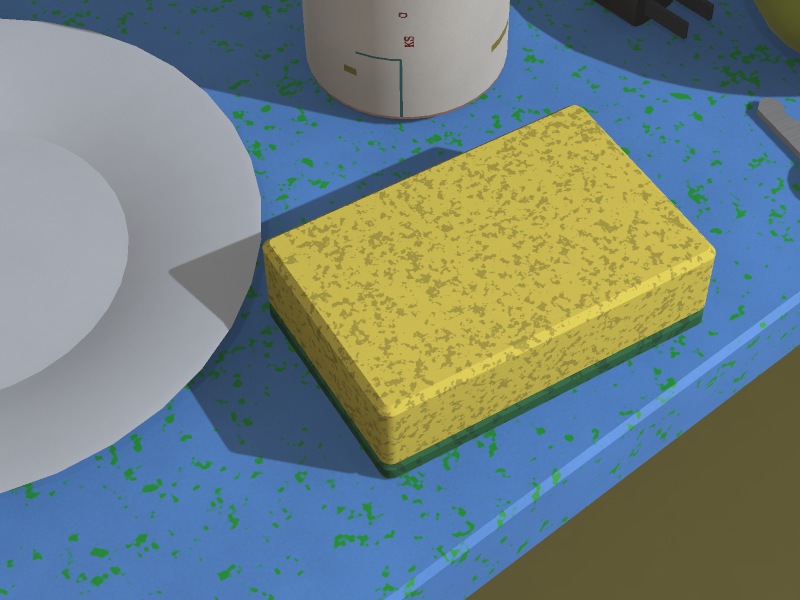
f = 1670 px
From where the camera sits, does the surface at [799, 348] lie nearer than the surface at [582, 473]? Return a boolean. false
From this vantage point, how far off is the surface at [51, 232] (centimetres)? 49.9 cm
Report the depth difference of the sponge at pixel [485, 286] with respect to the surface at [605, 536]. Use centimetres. -102.3 cm
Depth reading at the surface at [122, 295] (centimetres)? 48.2 cm
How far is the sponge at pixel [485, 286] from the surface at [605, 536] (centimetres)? 105.7 cm
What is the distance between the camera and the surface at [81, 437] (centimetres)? 44.1 cm
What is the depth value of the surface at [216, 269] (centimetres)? 47.8 cm
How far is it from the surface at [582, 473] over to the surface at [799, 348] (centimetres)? 118.9 cm
